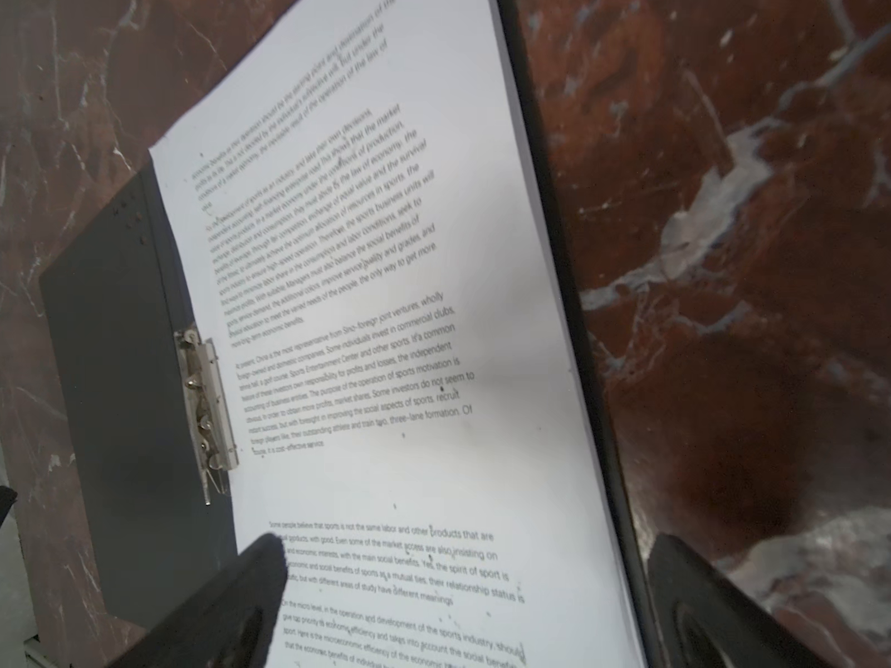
(1) Of the gripper's right or left sides in the wrist camera view, which one has the metal spine clip @ [200, 369]?
Solution: Left.
(2) If the robot turns its camera a little to the left, does the black cover @ [114, 286] move toward the middle of the view?
Solution: Yes.
